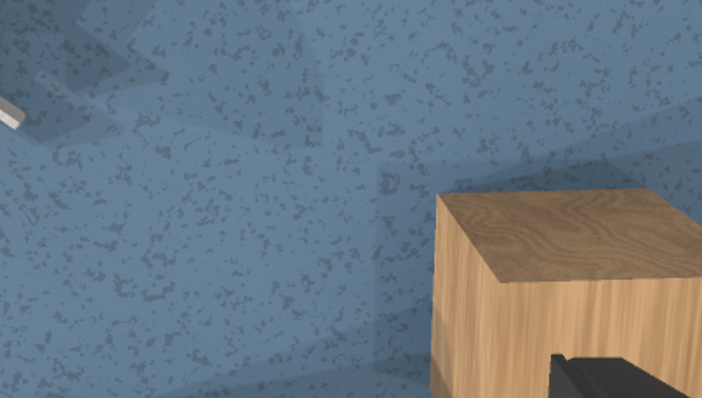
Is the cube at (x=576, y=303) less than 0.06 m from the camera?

No

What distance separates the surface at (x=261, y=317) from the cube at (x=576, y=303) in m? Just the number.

0.065

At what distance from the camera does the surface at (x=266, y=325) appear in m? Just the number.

0.197

